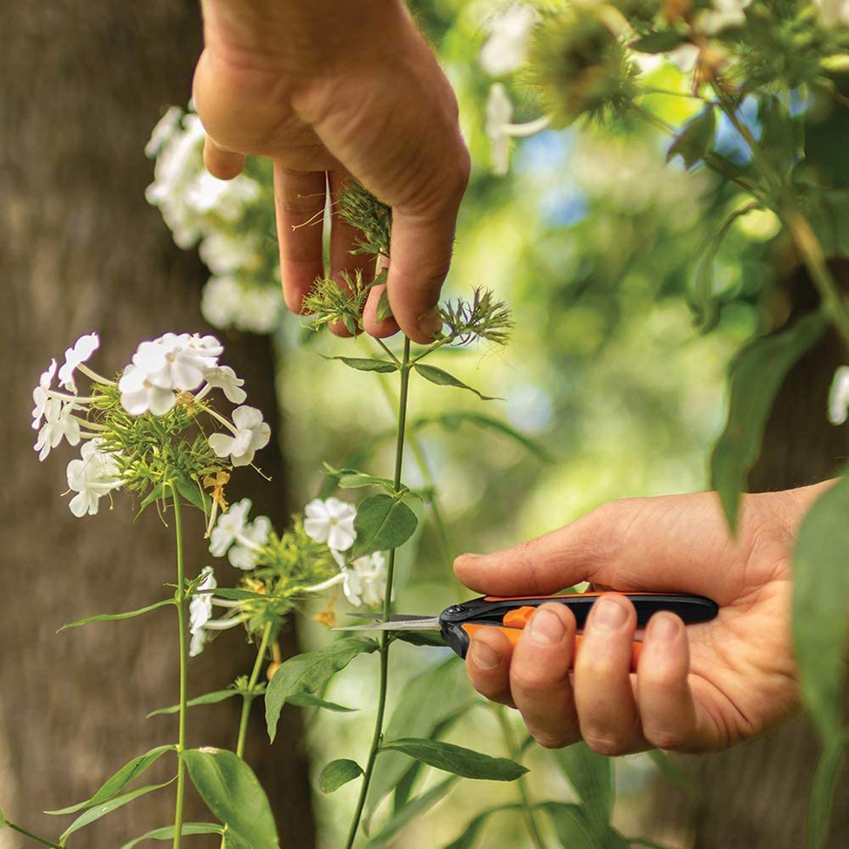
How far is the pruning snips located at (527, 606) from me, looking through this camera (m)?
0.589

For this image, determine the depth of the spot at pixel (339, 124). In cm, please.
51.2

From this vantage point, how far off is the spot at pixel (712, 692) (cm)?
58.9

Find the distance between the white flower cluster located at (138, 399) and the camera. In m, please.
0.506

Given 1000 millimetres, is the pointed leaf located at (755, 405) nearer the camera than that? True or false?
True

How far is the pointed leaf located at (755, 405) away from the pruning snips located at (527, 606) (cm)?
18.4

